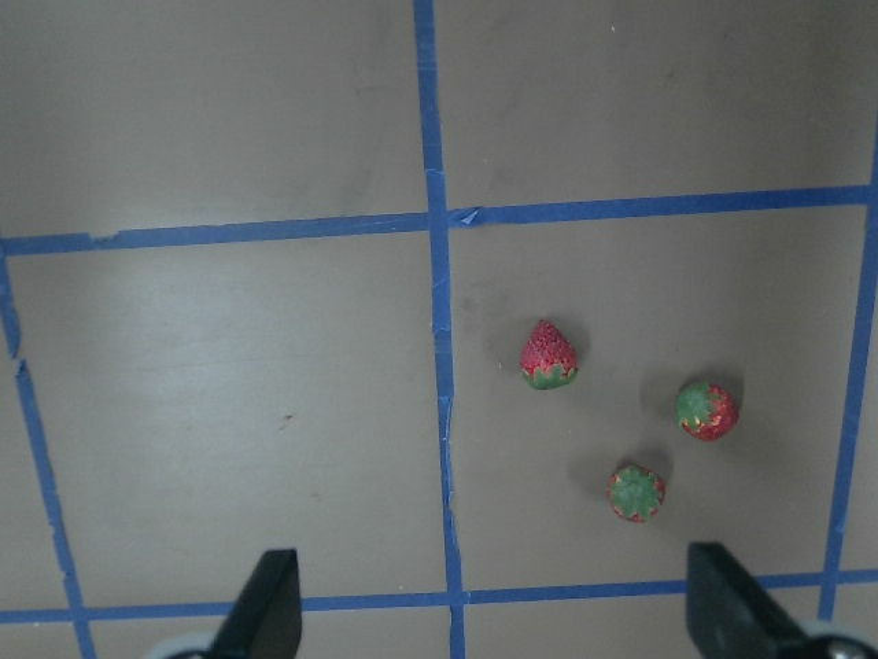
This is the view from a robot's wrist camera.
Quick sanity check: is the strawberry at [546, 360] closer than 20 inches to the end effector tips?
yes
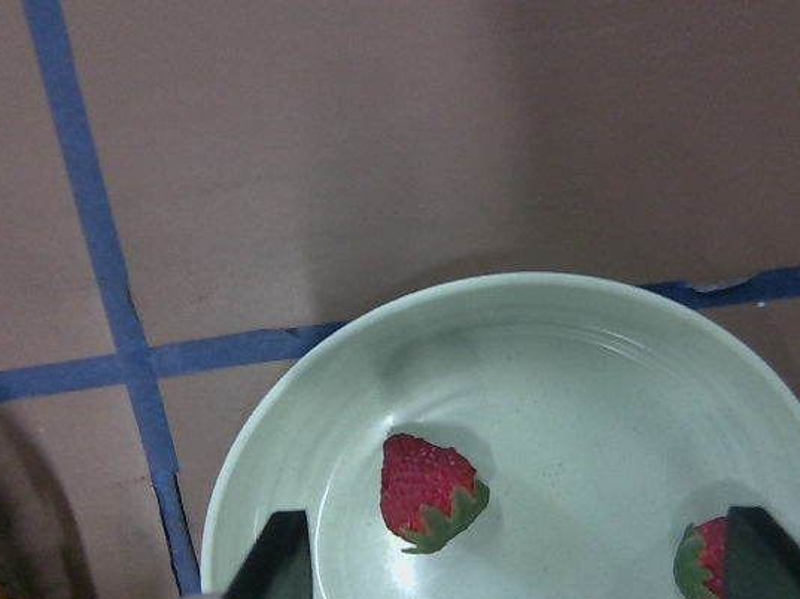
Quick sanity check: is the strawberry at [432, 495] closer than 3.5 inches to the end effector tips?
yes
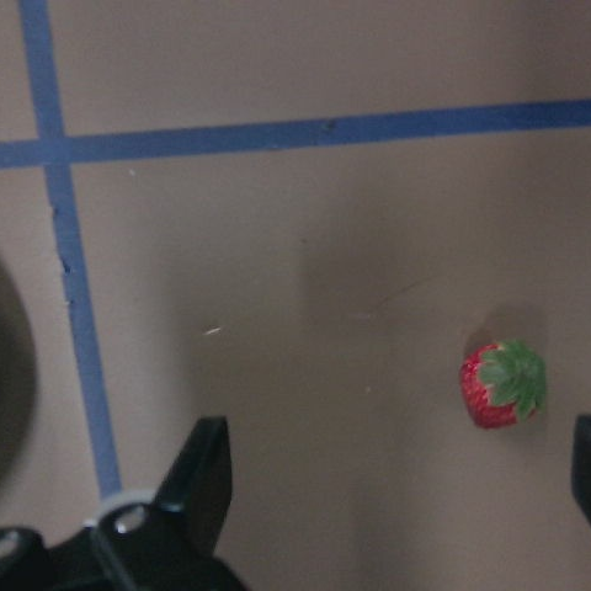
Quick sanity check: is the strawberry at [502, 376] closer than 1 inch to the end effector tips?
no
